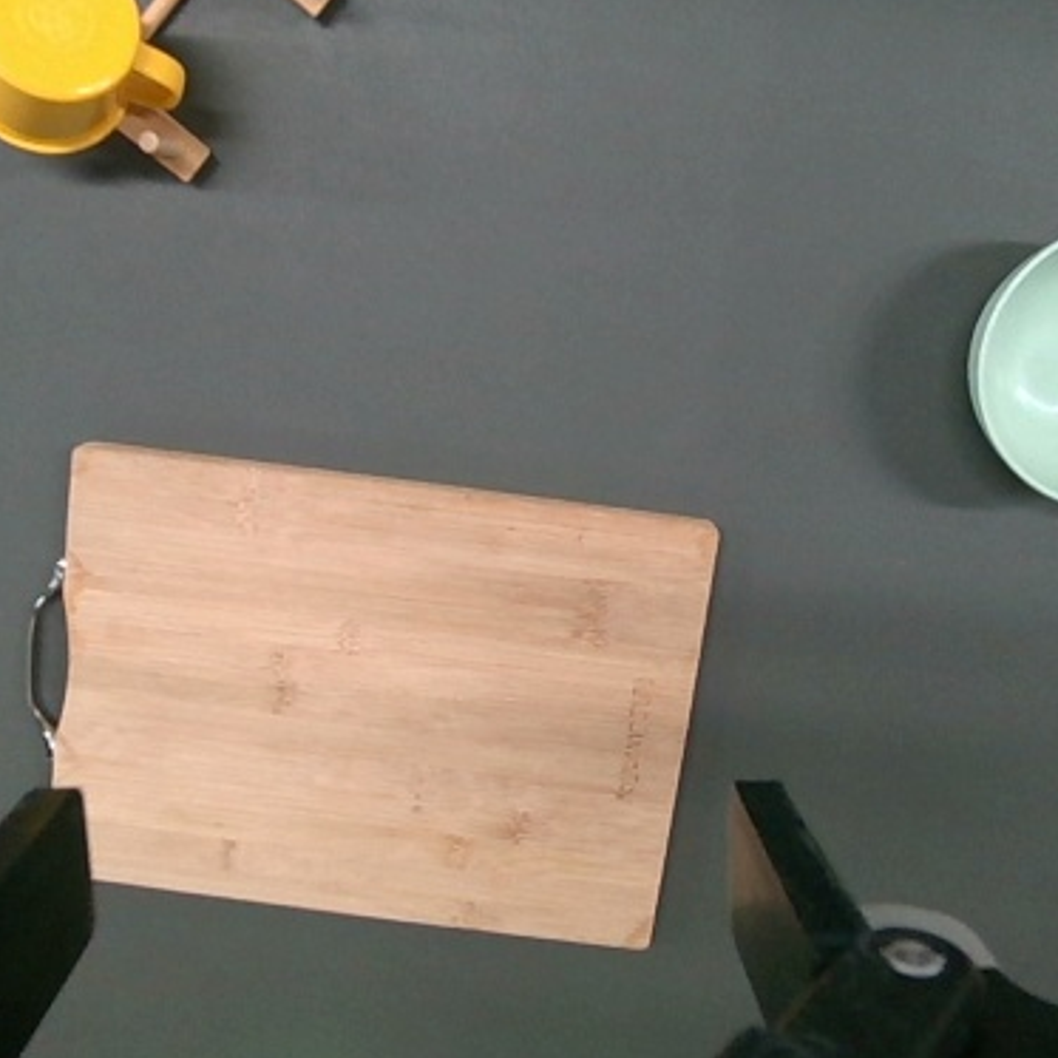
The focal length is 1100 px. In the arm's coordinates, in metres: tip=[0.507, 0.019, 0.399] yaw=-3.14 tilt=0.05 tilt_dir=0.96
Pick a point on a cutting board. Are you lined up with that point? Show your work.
Cutting board: pixel (395, 699)
Spot straight below the gripper: (486, 458)
Offset right in the picture ~ -0.049 m
Offset up in the picture ~ -0.125 m
Picture right, in the arm's axes = (cos(yaw), sin(yaw)) = (cos(-3.14), sin(-3.14)) = (-1.000, -0.002)
Picture up, in the arm's axes = (-sin(yaw), cos(yaw)) = (0.002, -1.000)
Move = offset right * picture right + offset up * picture up = -0.049 * (-1.000, -0.002) + (-0.125) * (0.002, -1.000) = (0.049, 0.125) m
New position = tip + move = (0.507, 0.019) + (0.049, 0.125) = (0.556, 0.144) m
Length of the move = sqrt(0.049**2 + 0.125**2) = 0.134 m
Lined up (within 0.02 m)? 0.134 >= 0.02, so no
